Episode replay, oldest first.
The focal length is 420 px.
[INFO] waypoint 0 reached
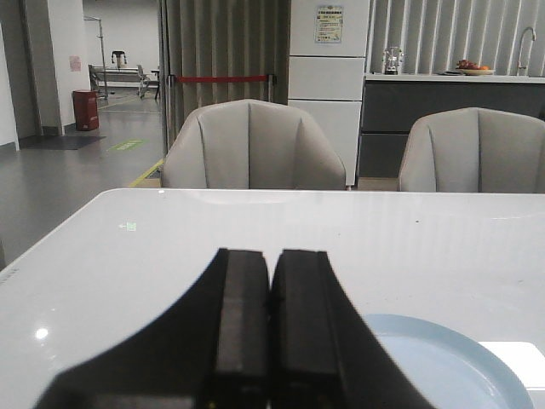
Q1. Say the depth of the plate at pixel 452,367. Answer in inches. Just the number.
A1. 15

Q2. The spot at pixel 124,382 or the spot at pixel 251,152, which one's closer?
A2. spot at pixel 124,382

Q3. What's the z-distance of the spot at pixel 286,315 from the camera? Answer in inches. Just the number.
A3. 3

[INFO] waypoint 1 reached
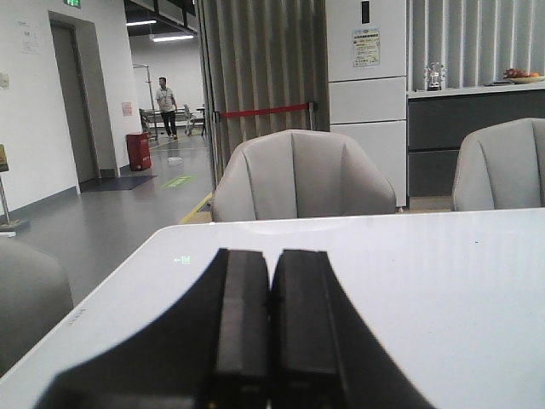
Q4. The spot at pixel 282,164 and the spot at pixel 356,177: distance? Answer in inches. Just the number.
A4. 8

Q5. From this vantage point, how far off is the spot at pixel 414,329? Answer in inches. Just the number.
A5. 19

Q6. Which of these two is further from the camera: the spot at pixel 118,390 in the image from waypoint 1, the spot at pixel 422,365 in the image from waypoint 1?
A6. spot at pixel 422,365 in the image from waypoint 1

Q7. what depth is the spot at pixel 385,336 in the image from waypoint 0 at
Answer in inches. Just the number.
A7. 17

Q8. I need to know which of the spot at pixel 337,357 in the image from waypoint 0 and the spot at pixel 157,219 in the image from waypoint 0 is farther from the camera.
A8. spot at pixel 157,219 in the image from waypoint 0

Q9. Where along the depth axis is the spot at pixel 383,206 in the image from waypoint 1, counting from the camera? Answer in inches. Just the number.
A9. 43

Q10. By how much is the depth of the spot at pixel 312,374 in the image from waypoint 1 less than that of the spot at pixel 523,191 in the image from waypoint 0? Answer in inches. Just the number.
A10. 39

